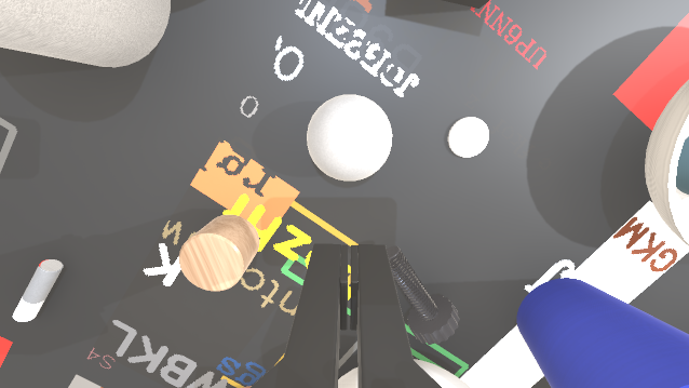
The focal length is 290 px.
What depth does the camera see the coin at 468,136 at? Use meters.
0.152 m.

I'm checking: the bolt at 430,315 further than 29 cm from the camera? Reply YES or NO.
NO.

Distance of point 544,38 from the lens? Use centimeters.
14.1 cm.

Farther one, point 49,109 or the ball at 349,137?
Point 49,109.

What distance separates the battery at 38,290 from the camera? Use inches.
6.7 in.

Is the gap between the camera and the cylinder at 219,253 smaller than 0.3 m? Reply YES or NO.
YES.

